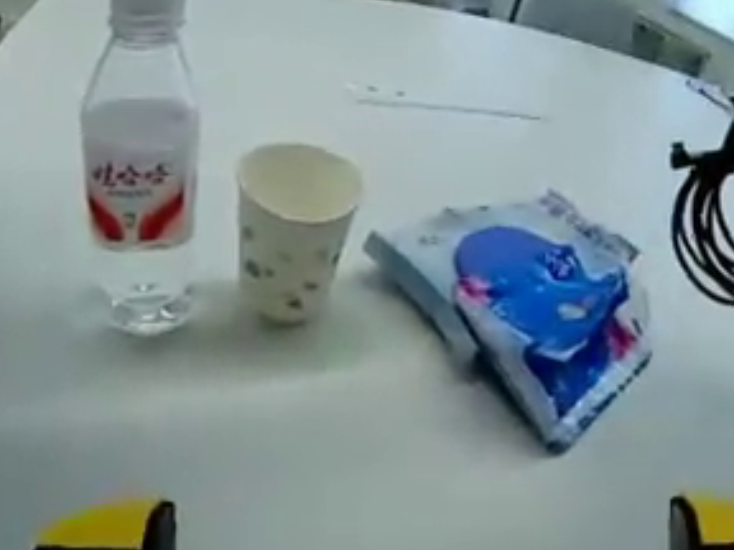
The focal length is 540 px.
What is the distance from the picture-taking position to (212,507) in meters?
0.206

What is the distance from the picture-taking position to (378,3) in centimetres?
103.9

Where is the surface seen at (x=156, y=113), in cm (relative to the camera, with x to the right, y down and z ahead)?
(-8.4, -6.3, 19.6)

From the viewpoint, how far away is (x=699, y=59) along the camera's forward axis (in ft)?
7.434

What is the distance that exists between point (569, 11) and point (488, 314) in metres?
1.787

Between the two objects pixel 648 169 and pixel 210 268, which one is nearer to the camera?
pixel 210 268

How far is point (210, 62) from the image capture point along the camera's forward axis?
1.901 feet

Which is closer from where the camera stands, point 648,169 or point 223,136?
point 223,136

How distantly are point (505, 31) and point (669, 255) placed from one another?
0.858m

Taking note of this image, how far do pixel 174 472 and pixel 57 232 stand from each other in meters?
0.189

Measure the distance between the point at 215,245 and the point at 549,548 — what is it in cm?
25.9

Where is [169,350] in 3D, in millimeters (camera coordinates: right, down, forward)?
(-102, 38, 264)

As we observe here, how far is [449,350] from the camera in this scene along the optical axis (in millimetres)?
306

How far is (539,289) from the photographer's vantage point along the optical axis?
0.336m

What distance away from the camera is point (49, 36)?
58.2cm

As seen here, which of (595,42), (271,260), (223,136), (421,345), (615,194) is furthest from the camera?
(595,42)

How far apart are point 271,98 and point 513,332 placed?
375mm

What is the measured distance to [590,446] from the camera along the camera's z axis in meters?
0.268

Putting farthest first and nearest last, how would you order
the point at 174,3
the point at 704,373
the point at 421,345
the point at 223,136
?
1. the point at 223,136
2. the point at 704,373
3. the point at 421,345
4. the point at 174,3

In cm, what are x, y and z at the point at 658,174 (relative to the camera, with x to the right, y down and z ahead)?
(38.4, -13.5, 63.2)

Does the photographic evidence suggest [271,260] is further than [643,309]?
No

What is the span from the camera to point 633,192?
1.833 feet

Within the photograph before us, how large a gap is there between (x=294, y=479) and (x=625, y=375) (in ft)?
0.713
